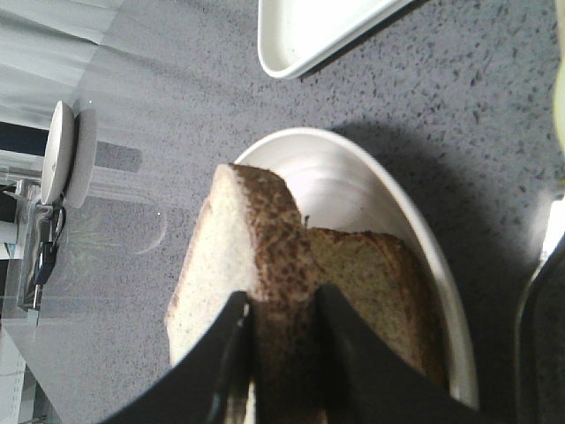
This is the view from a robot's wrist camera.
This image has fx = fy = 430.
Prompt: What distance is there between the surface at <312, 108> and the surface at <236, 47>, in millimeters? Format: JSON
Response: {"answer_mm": 115}

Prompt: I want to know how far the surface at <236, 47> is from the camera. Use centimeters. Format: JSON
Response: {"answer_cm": 30.9}

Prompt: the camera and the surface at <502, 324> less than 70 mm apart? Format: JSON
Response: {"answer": false}

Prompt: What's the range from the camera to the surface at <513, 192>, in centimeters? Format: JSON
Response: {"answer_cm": 13.5}

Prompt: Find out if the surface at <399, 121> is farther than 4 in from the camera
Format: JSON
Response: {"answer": true}

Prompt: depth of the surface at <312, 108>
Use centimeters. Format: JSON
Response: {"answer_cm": 22.5}

